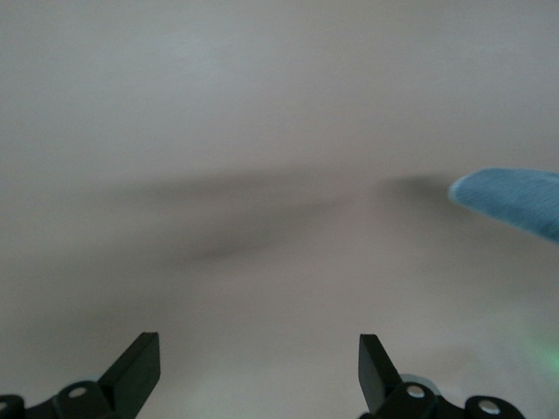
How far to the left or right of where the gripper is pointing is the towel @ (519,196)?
Right 9.5 inches

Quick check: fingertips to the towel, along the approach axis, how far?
~6.6 inches

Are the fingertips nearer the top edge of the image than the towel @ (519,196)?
No

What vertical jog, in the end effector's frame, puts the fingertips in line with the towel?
Up 2.5 inches

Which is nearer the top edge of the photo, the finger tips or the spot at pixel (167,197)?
The spot at pixel (167,197)

